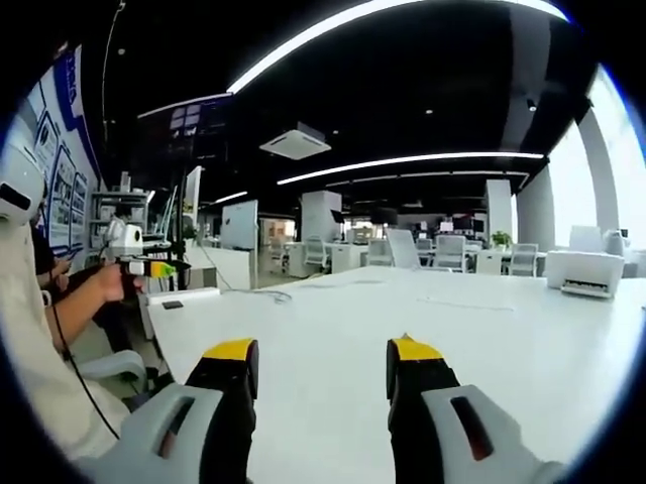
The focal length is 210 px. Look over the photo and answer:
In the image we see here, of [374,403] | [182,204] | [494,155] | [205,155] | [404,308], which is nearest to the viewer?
[374,403]

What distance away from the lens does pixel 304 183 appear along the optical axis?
16.155 feet

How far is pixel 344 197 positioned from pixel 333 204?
410 millimetres

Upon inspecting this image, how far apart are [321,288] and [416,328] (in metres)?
0.380

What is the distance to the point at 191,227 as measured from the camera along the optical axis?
9.258 ft

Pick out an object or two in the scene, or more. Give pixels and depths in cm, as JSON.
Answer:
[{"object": "flat white bar", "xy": [181, 298], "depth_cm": 46.6}]

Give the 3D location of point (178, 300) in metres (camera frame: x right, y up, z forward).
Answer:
(-0.376, -0.146, 0.449)

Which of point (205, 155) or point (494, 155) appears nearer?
point (205, 155)

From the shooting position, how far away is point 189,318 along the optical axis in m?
0.364

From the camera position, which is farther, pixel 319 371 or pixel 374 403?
pixel 319 371

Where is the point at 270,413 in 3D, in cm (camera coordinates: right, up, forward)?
(-5.1, -16.6, 15.5)

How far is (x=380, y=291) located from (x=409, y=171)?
4568 millimetres

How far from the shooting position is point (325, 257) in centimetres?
404.5

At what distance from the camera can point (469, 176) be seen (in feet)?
14.128

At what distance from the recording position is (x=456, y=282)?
2.426 ft

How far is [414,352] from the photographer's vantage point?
0.268 feet

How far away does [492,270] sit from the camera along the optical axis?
224.5 centimetres

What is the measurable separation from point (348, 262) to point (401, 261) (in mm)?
2317
